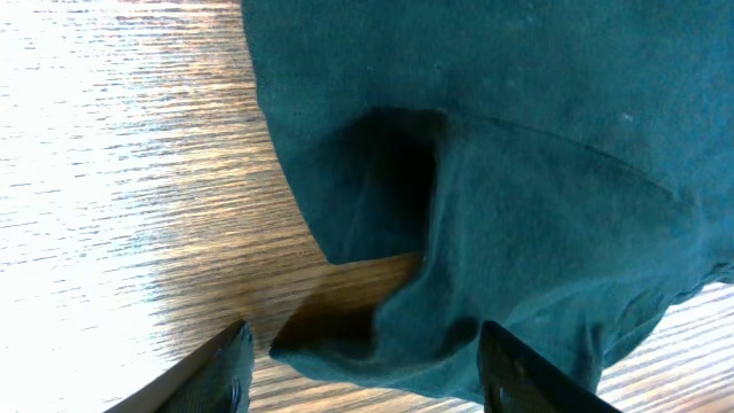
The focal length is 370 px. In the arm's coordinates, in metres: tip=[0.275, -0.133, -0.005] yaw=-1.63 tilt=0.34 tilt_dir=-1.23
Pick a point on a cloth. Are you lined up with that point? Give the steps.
Cloth: pixel (500, 131)
Going straight down, the gripper lands at: (351, 313)
Offset right in the image ≈ 0.042 m
Offset up in the image ≈ 0.050 m
Image right, in the arm's axes = (cos(yaw), sin(yaw)) = (cos(-1.63), sin(-1.63)) = (-0.059, -0.998)
Image up, in the arm's axes = (-sin(yaw), cos(yaw)) = (0.998, -0.059)
Move = offset right × image right + offset up × image up = 0.042 × (-0.059, -0.998) + 0.050 × (0.998, -0.059) = (0.047, -0.045) m
Target = tip + move = (0.275, -0.133) + (0.047, -0.045) = (0.322, -0.178) m
Length of the move = √(0.047² + (-0.045)²) = 0.065 m
Lined up (within 0.02 m)? 0.065 ≥ 0.02, so no
